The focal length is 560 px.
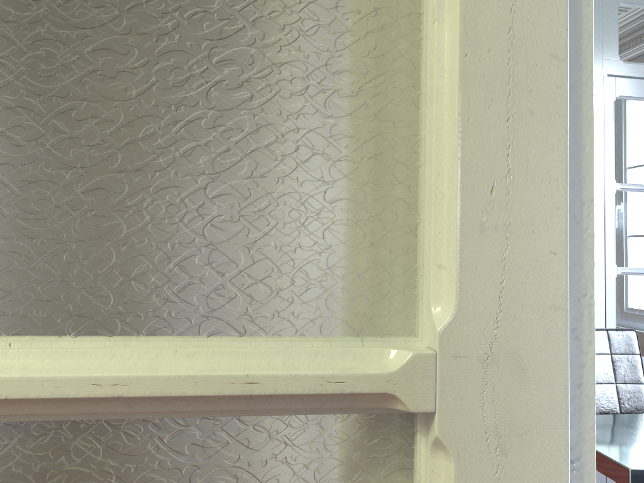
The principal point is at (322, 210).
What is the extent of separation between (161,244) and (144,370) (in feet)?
0.20

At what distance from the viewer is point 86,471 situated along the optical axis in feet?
0.90

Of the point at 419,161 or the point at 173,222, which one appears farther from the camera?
the point at 419,161

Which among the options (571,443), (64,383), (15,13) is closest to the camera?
(64,383)

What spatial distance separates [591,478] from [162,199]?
0.94ft

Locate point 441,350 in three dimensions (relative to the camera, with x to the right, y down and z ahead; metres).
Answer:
(0.06, 0.07, 0.29)

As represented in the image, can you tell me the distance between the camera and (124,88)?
291 millimetres

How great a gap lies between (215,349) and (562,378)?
0.19 m

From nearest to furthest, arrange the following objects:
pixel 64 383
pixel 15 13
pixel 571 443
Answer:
pixel 64 383 → pixel 15 13 → pixel 571 443

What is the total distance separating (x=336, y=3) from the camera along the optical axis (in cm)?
31

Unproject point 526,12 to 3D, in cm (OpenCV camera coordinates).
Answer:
(12, -11, 32)

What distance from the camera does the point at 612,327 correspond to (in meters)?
2.80

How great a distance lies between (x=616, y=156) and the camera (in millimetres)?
2881

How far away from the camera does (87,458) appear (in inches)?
10.9

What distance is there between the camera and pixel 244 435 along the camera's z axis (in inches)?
11.4

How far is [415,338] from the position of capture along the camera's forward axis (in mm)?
309

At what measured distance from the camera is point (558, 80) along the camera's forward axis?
12.5 inches

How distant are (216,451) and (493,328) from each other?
0.16 meters

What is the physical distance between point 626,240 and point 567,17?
292cm

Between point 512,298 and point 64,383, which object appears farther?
point 512,298

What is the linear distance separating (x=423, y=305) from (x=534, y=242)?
7cm

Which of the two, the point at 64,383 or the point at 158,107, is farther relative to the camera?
the point at 158,107

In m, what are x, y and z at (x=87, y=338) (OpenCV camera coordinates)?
(-0.12, 0.06, 0.28)
